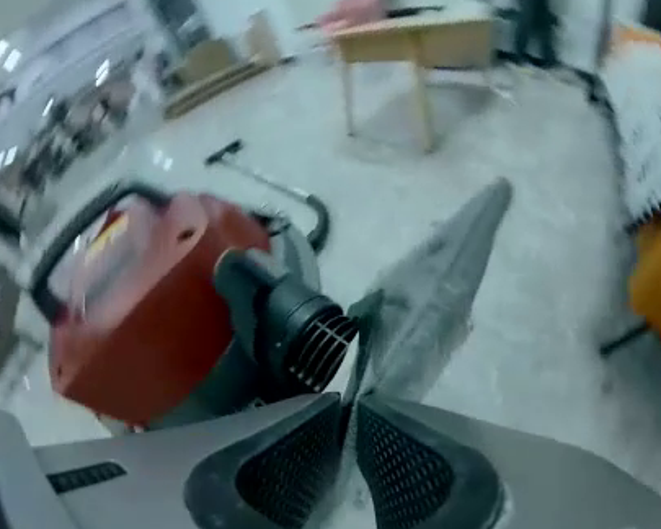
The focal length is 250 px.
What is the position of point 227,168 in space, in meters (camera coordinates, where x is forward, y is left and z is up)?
(1.243, 0.554, 0.513)

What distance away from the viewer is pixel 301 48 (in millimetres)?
2899

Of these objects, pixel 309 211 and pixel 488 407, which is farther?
pixel 309 211

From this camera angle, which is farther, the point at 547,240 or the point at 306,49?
the point at 306,49

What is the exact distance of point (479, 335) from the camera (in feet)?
1.489

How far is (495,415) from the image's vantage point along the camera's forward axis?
1.168 feet

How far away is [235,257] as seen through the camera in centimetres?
12.1

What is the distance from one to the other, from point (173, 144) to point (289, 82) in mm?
1351

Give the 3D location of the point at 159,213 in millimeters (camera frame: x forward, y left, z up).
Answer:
(178, 139, 42)

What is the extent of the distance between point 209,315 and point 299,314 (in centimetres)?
5.3

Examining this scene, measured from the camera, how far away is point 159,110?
3.483m

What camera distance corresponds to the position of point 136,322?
0.111 metres

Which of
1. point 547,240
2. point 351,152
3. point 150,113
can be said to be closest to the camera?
point 547,240

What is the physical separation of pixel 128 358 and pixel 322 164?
1.014m

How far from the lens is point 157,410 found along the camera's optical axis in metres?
0.126

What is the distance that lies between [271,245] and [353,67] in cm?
277.2

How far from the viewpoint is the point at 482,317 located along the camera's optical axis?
47.4 centimetres

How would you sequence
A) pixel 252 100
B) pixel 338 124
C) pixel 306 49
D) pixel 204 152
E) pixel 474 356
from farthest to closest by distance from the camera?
pixel 306 49
pixel 252 100
pixel 204 152
pixel 338 124
pixel 474 356

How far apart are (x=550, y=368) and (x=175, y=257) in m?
0.621

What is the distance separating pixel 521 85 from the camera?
1.190 meters

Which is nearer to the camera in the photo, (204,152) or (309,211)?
(309,211)

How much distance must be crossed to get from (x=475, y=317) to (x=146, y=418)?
563 millimetres

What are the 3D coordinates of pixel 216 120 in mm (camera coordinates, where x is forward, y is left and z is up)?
(2112, 1114, 1397)
